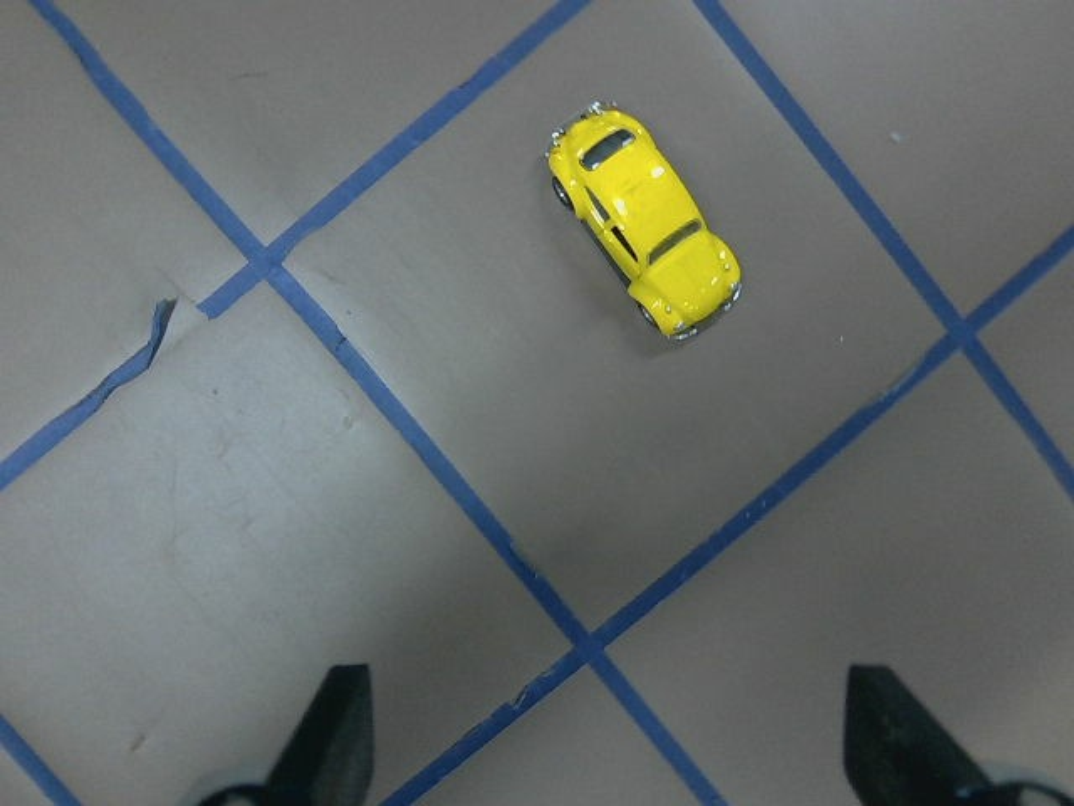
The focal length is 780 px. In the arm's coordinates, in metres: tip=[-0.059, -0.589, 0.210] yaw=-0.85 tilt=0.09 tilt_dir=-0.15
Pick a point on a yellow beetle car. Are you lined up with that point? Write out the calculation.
Yellow beetle car: at (613, 177)
Spot straight below the gripper: (535, 503)
Error right in the picture ≈ 0.034 m
Error up in the picture ≈ 0.150 m
Picture right, in the arm's axes = (cos(yaw), sin(yaw)) = (cos(-0.85), sin(-0.85)) = (0.660, -0.751)
Picture up, in the arm's axes = (-sin(yaw), cos(yaw)) = (0.751, 0.660)
Move = error right × picture right + error up × picture up = 0.034 × (0.660, -0.751) + 0.150 × (0.751, 0.660) = (0.135, 0.073) m
New position = tip + move = (-0.059, -0.589) + (0.135, 0.073) = (0.076, -0.516) m
Distance to move = √(0.135² + 0.073²) = 0.153 m
Lined up (within 0.02 m)? 0.153 ≥ 0.02, so no
